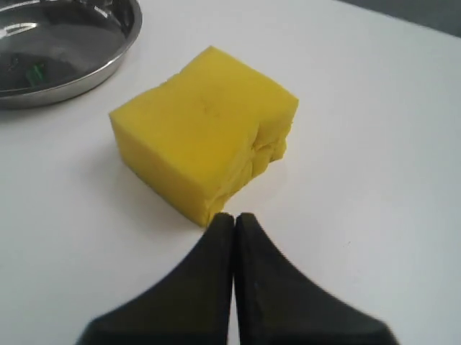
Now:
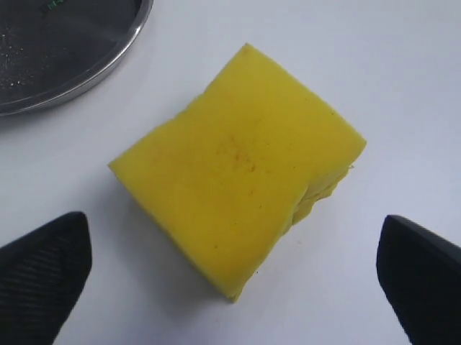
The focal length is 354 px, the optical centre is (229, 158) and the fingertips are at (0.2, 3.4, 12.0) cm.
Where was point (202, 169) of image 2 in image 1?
[180, 116]
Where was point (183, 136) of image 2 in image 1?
[165, 96]
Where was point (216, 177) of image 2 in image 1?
[190, 120]
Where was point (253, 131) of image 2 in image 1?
[217, 94]
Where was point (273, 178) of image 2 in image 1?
[233, 119]
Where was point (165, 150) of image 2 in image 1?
[152, 104]
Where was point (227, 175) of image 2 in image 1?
[199, 119]
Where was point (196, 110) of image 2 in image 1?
[174, 82]
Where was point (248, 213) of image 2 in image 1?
[215, 139]
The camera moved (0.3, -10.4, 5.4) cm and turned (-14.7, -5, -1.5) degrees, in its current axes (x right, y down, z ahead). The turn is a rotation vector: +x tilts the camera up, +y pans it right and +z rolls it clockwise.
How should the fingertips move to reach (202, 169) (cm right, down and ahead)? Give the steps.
Same point in image 1: (180, 116)
Lens distortion: small
With the camera's turn undone = (180, 116) rotated by (14.7, 5, 1.5) degrees = (212, 19)
Parallax in y = 19 - 169 = -150 px
Pixels from centre = 19 - 158 = -139 px
Depth = (focal length · move down - pixels from centre · move ahead) / parallax = (354 · (-10.4) - (-139) · 5.4) / (-150) = (-3681.6 - (-750.6)) / (-150) = -2931 / (-150) = 19.5 cm
Right of the camera = (x - centre x) · depth / focal length = (202 - 229) · 19.5 / 354 = -1.5 cm
Down from the camera = (y - centre y) · depth / focal length = (169 - 158) · 19.5 / 354 = 0.6 cm
From the fingertips = (right, down, depth) - fingertips = (-1.5, 0.6, 19.5) - (0.2, 3.4, 12.0) = (-1.7, -2.8, 7.5) cm
Between the fingers? no
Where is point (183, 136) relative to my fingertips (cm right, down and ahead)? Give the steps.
Same point in image 1: (165, 96)
Lens distortion: small
With the camera's turn undone = (165, 96) rotated by (14.7, 5, 1.5) degrees = (196, -4)
Parallax in y = -4 - 136 = -140 px
Pixels from centre = -4 - 158 = -162 px
Depth = (focal length · move down - pixels from centre · move ahead) / parallax = (354 · (-10.4) - (-162) · 5.4) / (-140) = (-3681.6 - (-874.8)) / (-140) = -2806.8 / (-140) = 20.0 cm
Right of the camera = (x - centre x) · depth / focal length = (183 - 229) · 20.0 / 354 = -2.6 cm
Down from the camera = (y - centre y) · depth / focal length = (136 - 158) · 20.0 / 354 = -1.2 cm
From the fingertips = (right, down, depth) - fingertips = (-2.6, -1.2, 20.0) - (0.2, 3.4, 12.0) = (-2.8, -4.6, 8.0) cm
Between the fingers? no
